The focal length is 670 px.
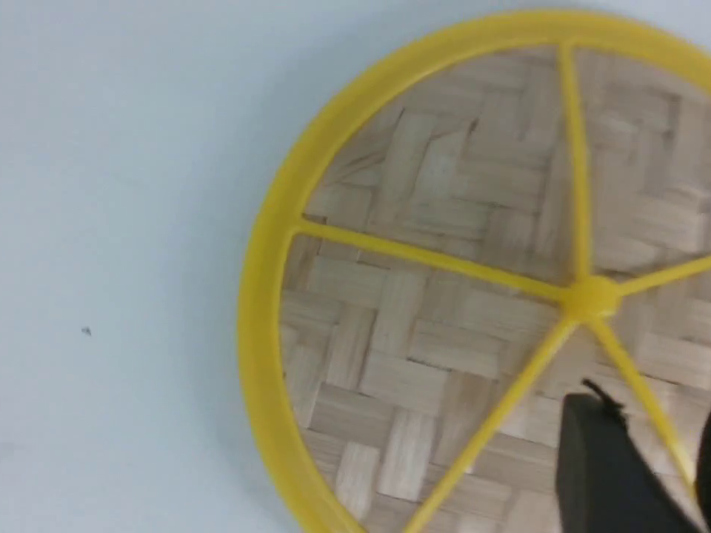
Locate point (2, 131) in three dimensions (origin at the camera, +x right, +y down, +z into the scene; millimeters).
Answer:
(-119, -46, 236)

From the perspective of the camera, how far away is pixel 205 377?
22.9 centimetres

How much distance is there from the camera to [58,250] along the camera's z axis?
23.3 centimetres

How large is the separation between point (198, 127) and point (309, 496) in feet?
0.426

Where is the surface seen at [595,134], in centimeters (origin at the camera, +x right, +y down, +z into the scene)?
(7.5, -4.1, 20.4)

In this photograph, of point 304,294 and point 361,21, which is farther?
point 361,21

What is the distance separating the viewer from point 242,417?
0.227 metres

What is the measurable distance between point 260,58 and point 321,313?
97 mm

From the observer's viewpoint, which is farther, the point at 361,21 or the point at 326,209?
the point at 361,21

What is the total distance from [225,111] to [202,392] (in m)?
0.098

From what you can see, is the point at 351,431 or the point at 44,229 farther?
the point at 44,229

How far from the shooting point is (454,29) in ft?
0.721

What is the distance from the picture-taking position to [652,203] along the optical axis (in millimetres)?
201

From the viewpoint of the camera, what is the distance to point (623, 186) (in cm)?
20.1

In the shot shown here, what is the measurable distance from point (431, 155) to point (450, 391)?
0.073 metres

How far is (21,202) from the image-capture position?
0.768 feet

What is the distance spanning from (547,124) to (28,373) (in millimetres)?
186

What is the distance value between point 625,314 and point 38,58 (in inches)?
8.36

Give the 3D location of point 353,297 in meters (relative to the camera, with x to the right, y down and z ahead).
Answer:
(-0.001, 0.010, 0.206)

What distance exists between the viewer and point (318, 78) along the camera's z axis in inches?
9.51

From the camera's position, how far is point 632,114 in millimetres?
208
